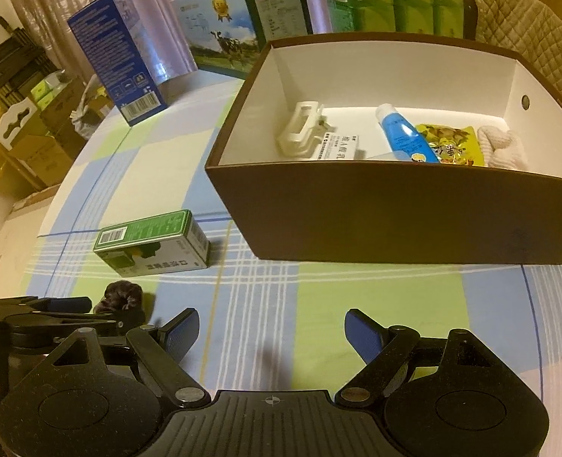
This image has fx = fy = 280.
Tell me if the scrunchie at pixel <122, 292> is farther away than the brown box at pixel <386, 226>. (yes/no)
Yes
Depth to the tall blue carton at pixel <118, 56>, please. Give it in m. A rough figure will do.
0.38 m
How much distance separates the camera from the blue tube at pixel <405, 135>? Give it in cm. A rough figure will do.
30 cm
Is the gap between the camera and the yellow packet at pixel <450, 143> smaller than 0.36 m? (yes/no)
Yes
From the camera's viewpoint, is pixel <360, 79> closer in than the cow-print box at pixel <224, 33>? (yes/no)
Yes
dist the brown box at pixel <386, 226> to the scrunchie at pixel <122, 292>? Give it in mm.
242 mm
